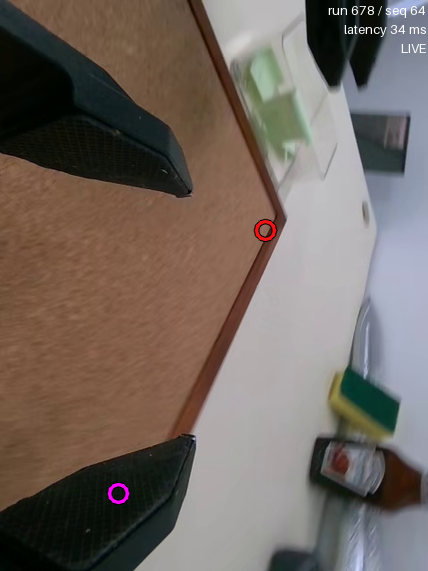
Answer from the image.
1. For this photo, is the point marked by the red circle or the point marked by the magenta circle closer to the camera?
The point marked by the magenta circle is nearer.
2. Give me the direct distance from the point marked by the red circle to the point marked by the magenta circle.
Just about 32.0 cm.
